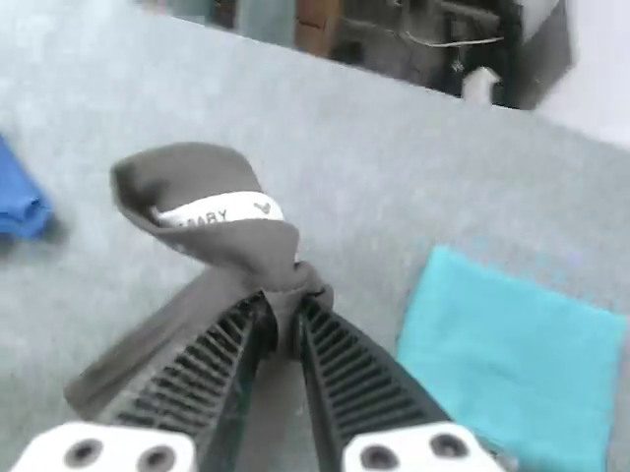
(1) camera distance: pixel (561, 58) less than pixel (449, 287)? Answer in JSON.
Solution: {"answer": false}
(2) Can you tell how far pixel (401, 345) is from the camera in centimetres? Answer in JSON.
Solution: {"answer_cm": 35.6}
(3) What's the distance to pixel (25, 265) from the camera position in centimetres? Answer in JSON.
Solution: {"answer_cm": 35.6}
(4) Please estimate how far pixel (449, 287) lies from pixel (27, 384). Report lengths in centimetres. Answer in JSON.
Solution: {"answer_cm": 33.3}
(5) Depth check: which is nearer the camera, pixel (457, 259) or pixel (27, 384)? Answer in JSON.
Solution: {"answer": "pixel (27, 384)"}
(6) What's the range from the camera to pixel (25, 54) in centimetres? Answer in JSON.
Solution: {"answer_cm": 44.7}
